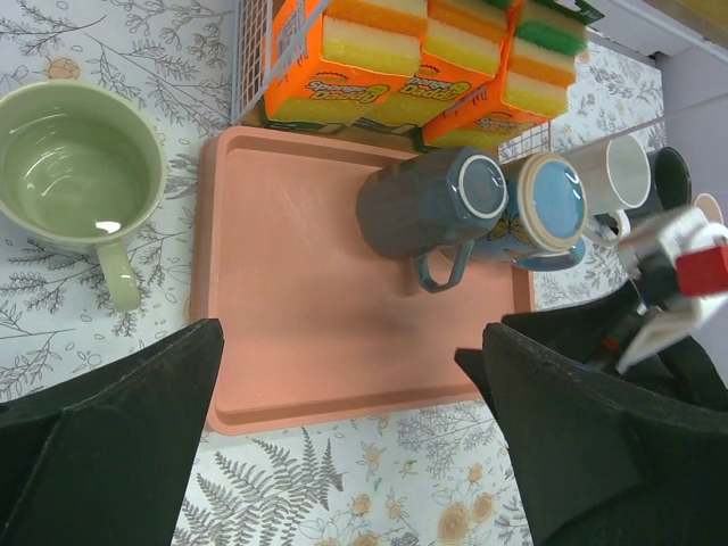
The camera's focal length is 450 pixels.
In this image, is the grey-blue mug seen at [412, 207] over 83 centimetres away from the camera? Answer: no
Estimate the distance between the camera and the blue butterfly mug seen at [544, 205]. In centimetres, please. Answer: 34.9
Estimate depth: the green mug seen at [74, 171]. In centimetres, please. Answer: 30.0
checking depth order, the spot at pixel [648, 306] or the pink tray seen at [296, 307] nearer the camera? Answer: spot at pixel [648, 306]
